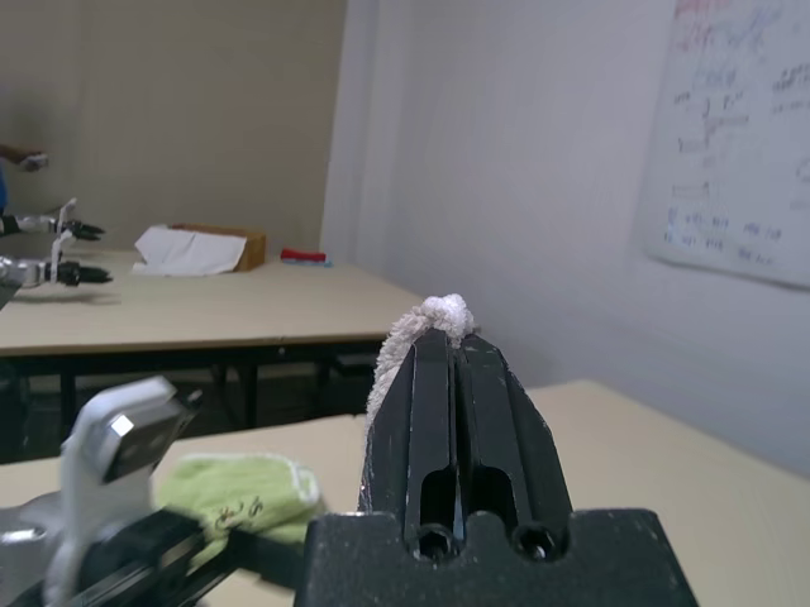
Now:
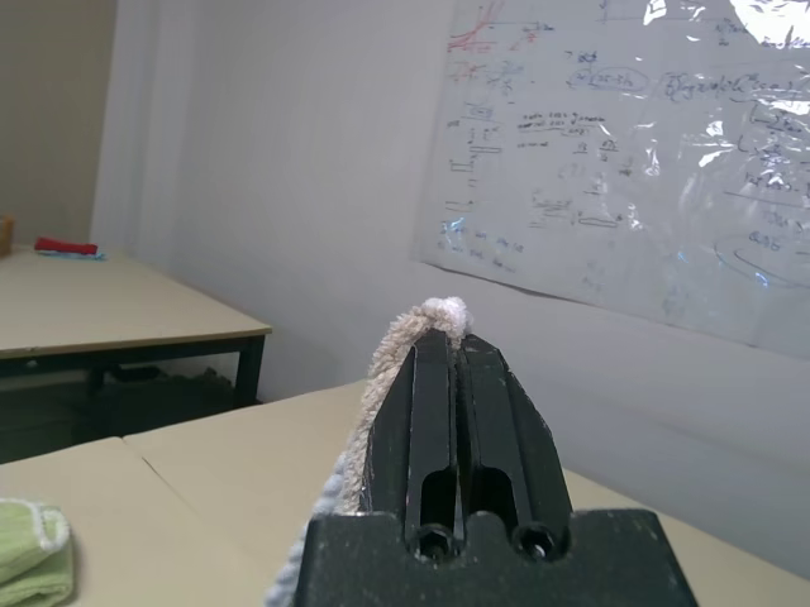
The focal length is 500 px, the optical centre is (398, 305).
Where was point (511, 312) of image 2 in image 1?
[765, 312]
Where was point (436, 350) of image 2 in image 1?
on the gripper
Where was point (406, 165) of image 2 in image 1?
[624, 151]
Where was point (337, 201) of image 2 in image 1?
[545, 198]
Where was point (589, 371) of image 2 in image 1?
out of view
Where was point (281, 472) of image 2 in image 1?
hidden
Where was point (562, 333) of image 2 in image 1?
out of view
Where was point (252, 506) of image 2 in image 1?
hidden
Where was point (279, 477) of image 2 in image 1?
hidden
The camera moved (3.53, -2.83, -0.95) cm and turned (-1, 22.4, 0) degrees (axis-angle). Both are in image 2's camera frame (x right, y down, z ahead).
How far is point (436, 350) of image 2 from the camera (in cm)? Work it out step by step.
In image 1: it moves with the camera, so can't triangulate
Estimated depth ≈ 11.1 cm
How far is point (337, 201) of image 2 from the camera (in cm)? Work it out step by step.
In image 1: (545, 198)
Lens distortion: small
With the camera's turn undone = (545, 198) rotated by (1, -22.4, 0) degrees = (345, 193)
Disparity in x = 345 − 337 = 8 px, too small to triangulate
Estimated depth ≈ 181.5 cm
